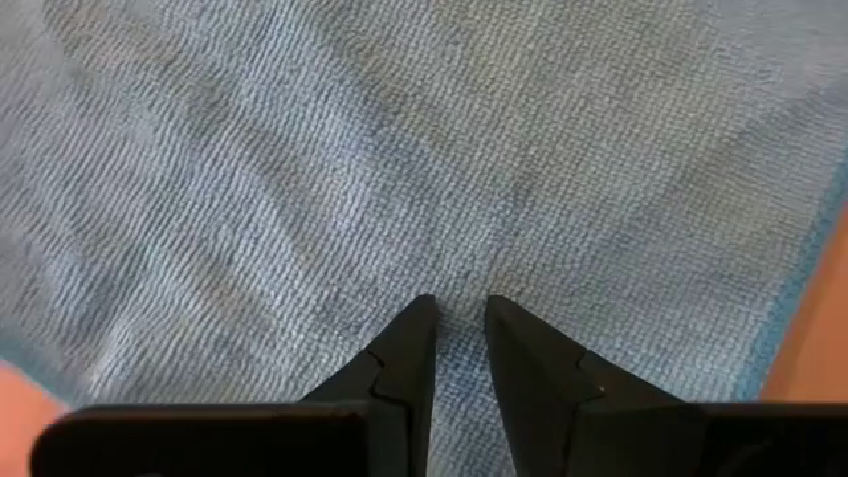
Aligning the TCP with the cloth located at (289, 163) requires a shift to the left.
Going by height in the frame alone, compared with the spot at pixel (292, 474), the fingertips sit higher.
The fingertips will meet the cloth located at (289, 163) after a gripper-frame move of 45 mm to the left, 37 mm up and 11 mm forward.
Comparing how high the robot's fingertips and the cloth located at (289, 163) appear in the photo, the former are lower.
